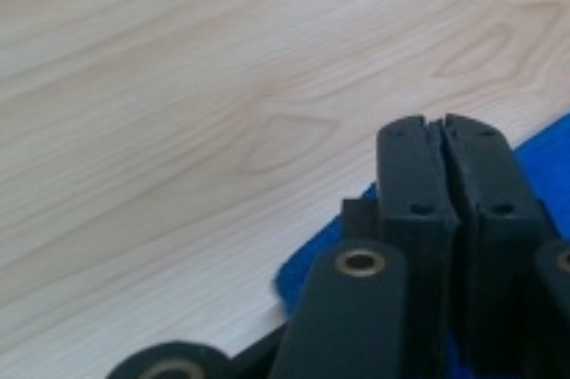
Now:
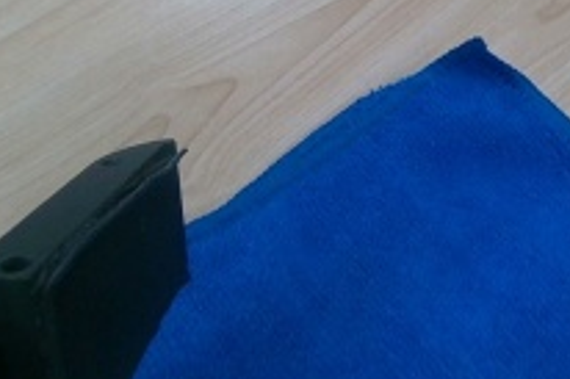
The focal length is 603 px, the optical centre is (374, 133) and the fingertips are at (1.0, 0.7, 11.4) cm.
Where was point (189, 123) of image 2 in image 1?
[529, 33]
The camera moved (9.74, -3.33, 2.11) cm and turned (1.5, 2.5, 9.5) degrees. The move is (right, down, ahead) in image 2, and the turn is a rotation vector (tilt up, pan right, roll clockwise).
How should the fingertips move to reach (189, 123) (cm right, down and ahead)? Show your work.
In image 1: (529, 33)
Lens distortion: small
Corrected for the turn = (529, 33) rotated by (-1.5, -2.5, -9.5) degrees = (484, 28)
Disparity in x = 484 - 189 = 295 px
Pixels from centre = 484 - 374 = 110 px
Depth = (focal length * move right - pixels from centre * move ahead) / disparity = (603 * 9.74 - 110 * 2.11) / 295 = (5873.22 - 232.1) / 295 = 5641.12 / 295 = 19.1 cm
Right of the camera = (x - centre x) * depth / focal length = (189 - 374) * 19.1 / 603 = -5.9 cm
Down from the camera = (y - centre y) * depth / focal length = (123 - 133) * 19.1 / 603 = -0.3 cm
From the fingertips = (right, down, depth) - fingertips = (-5.9, -0.3, 19.1) - (1.0, 0.7, 11.4) = (-6.9, -1.0, 7.7) cm
If I closed now, would that point be between the fingertips? no
